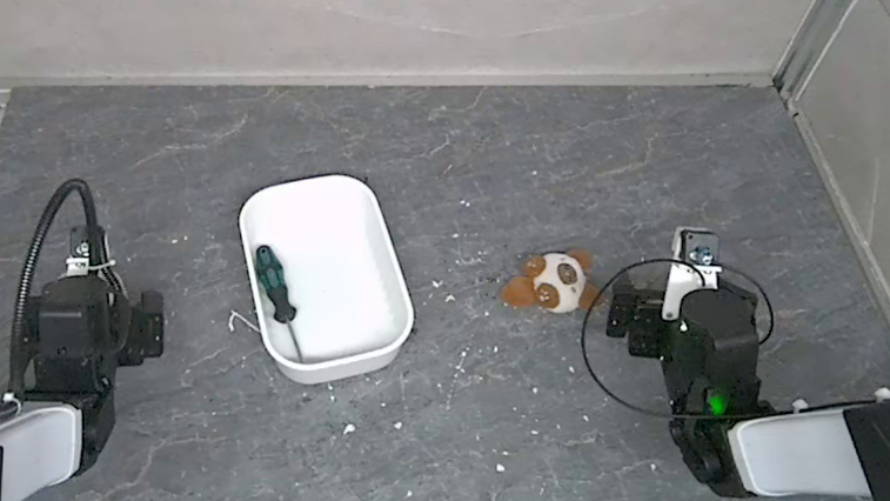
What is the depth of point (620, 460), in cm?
88.9
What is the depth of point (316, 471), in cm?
87.9
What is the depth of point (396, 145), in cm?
115.6
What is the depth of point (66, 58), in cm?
122.7
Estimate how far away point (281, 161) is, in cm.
114.1
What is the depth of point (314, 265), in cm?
103.4
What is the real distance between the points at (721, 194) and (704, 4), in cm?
26.6
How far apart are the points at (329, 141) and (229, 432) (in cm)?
41.9
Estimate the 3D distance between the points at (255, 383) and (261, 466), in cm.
9.1
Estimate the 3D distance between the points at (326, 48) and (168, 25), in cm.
22.2
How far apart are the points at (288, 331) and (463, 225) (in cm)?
26.5
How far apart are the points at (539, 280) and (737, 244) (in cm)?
27.5
